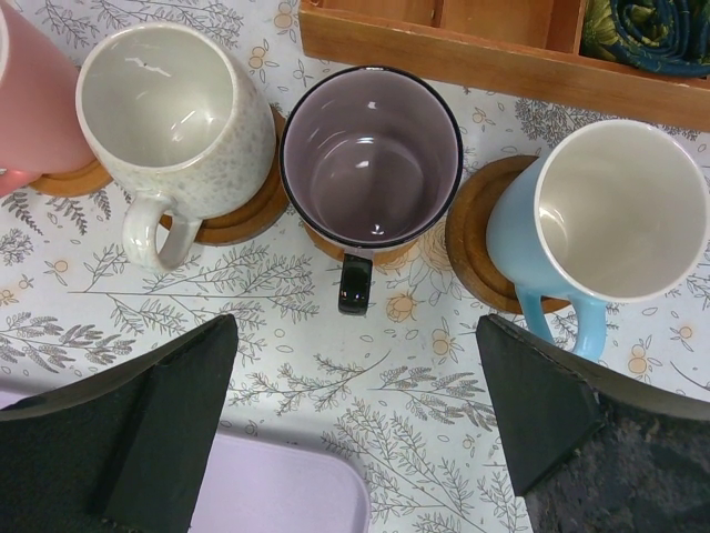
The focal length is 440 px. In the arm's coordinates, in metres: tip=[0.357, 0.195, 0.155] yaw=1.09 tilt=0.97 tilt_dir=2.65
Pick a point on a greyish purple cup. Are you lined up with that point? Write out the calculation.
Greyish purple cup: at (373, 150)
Where the gripper would land, going straight down: (355, 320)
Error right in the image ≈ 0.011 m
Error up in the image ≈ 0.111 m
Image right, in the arm's axes = (cos(yaw), sin(yaw)) = (cos(1.09), sin(1.09)) = (0.462, 0.887)
Image up, in the arm's axes = (-sin(yaw), cos(yaw)) = (-0.887, 0.462)
Move = error right * image right + error up * image up = 0.011 * (0.462, 0.887) + 0.111 * (-0.887, 0.462) = (-0.093, 0.061) m
New position = tip + move = (0.357, 0.195) + (-0.093, 0.061) = (0.264, 0.256) m
Length of the move = sqrt((-0.093)^2 + 0.061^2) = 0.111 m
Lined up (within 0.02 m)? 0.111 >= 0.02, so no
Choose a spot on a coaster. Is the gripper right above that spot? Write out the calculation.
Coaster: at (467, 222)
Where the gripper would land, going straight down: (355, 320)
Error right in the image ≈ 0.075 m
Error up in the image ≈ 0.065 m
Image right, in the arm's axes = (cos(yaw), sin(yaw)) = (cos(1.09), sin(1.09)) = (0.462, 0.887)
Image up, in the arm's axes = (-sin(yaw), cos(yaw)) = (-0.887, 0.462)
Move = error right * image right + error up * image up = 0.075 * (0.462, 0.887) + 0.065 * (-0.887, 0.462) = (-0.023, 0.097) m
New position = tip + move = (0.357, 0.195) + (-0.023, 0.097) = (0.334, 0.292) m
Length of the move = sqrt((-0.023)^2 + 0.097^2) = 0.100 m
Lined up (within 0.02 m)? 0.100 >= 0.02, so no
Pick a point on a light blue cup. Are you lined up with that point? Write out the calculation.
Light blue cup: at (600, 224)
Where the gripper would land, going straight down: (355, 320)
Error right in the image ≈ 0.146 m
Error up in the image ≈ 0.057 m
Image right, in the arm's axes = (cos(yaw), sin(yaw)) = (cos(1.09), sin(1.09)) = (0.462, 0.887)
Image up, in the arm's axes = (-sin(yaw), cos(yaw)) = (-0.887, 0.462)
Move = error right * image right + error up * image up = 0.146 * (0.462, 0.887) + 0.057 * (-0.887, 0.462) = (0.017, 0.156) m
New position = tip + move = (0.357, 0.195) + (0.017, 0.156) = (0.374, 0.351) m
Length of the move = sqrt(0.017^2 + 0.156^2) = 0.157 m
Lined up (within 0.02 m)? 0.157 >= 0.02, so no
